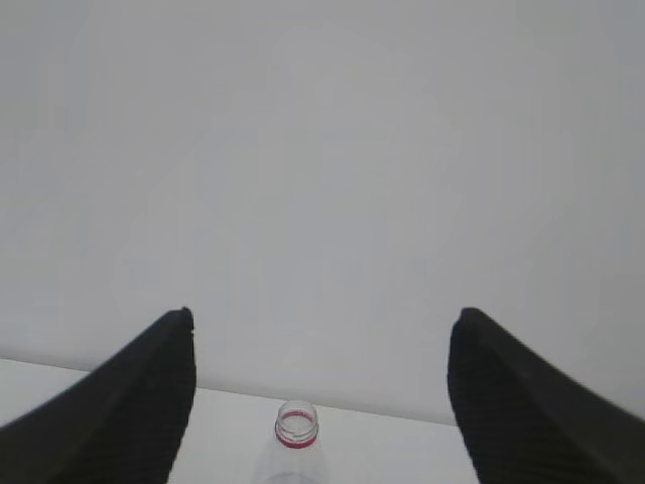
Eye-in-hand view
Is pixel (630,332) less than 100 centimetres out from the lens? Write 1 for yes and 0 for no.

1

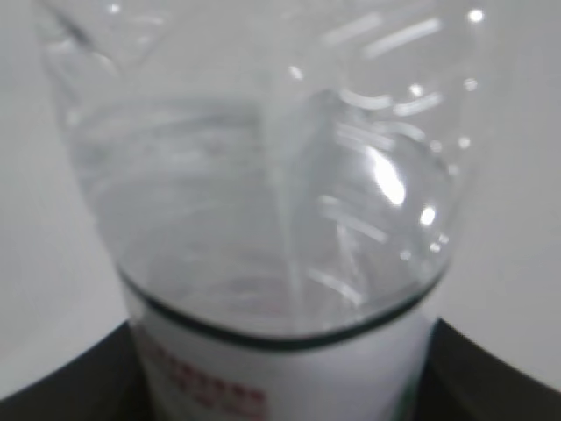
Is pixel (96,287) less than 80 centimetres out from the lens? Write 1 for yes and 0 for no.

1

